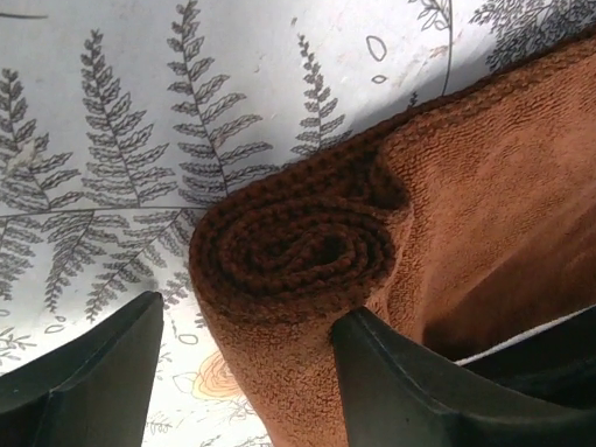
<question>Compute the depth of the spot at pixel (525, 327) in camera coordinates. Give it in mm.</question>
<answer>244 millimetres or so.</answer>
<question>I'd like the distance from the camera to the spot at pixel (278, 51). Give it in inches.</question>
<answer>5 inches.</answer>
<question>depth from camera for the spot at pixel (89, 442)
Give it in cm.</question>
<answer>Depth: 8 centimetres.</answer>
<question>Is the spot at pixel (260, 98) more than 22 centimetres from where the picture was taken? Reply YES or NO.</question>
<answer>NO.</answer>
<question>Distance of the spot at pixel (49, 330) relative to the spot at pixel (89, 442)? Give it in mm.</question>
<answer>The distance is about 67 millimetres.</answer>
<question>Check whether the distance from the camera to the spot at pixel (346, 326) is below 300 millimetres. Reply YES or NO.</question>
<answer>YES.</answer>
